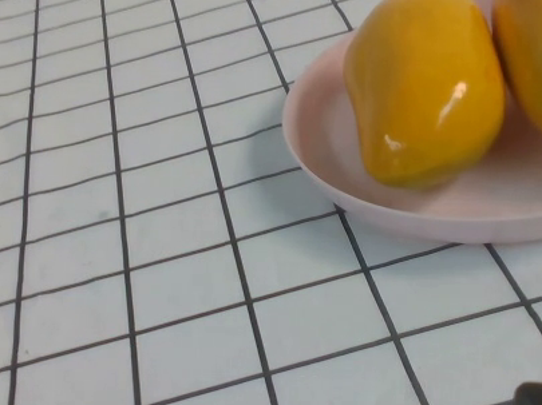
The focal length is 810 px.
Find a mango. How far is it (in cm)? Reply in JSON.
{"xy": [423, 75], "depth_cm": 31.6}
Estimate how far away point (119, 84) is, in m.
0.484
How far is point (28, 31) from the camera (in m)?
0.570
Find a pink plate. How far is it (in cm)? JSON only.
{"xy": [530, 191], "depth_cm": 33.3}
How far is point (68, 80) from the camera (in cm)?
50.1
